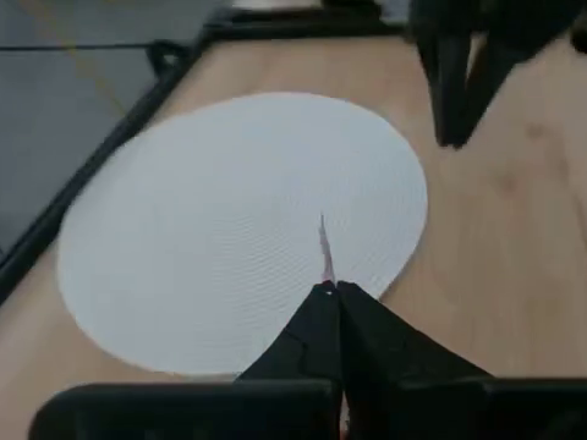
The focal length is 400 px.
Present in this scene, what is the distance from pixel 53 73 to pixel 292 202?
3.339 meters

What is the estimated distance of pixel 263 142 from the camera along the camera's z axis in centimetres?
46.7

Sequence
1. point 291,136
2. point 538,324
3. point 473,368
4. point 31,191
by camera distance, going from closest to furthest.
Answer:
1. point 473,368
2. point 538,324
3. point 291,136
4. point 31,191

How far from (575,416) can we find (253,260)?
325 millimetres

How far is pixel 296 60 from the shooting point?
588 mm

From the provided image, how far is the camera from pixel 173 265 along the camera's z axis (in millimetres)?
365

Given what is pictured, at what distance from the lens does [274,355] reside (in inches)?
2.59

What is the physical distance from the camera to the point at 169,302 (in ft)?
1.112

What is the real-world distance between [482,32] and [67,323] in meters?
0.376

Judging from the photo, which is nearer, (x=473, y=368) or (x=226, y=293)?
(x=473, y=368)

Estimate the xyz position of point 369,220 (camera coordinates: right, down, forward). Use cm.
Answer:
(7.0, 0.1, 36.2)

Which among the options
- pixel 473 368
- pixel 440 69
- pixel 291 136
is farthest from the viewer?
pixel 291 136

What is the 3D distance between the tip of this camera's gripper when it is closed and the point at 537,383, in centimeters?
7.6

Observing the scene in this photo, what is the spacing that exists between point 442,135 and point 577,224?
20.0 cm

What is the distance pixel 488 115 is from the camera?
1.429 feet

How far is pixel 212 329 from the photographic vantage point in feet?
1.032

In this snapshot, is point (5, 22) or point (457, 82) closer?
point (457, 82)

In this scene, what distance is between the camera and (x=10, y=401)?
30.4 cm

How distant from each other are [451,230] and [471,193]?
49 millimetres

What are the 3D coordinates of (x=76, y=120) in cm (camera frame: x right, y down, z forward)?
(-135.0, -61.9, 245.3)

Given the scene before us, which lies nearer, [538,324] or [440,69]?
[440,69]

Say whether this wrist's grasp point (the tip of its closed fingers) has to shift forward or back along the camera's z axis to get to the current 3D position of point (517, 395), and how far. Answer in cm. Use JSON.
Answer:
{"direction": "back", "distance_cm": 7.5}

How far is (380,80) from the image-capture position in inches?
20.36

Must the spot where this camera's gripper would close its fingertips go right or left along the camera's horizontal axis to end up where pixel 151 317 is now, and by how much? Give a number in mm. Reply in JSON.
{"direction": "left", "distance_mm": 130}

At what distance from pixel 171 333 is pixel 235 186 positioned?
17.0 centimetres

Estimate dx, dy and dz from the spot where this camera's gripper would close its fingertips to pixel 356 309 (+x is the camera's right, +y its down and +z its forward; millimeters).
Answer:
(3, -1, -24)

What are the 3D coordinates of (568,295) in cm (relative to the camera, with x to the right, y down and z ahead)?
(20.1, 5.5, 28.7)
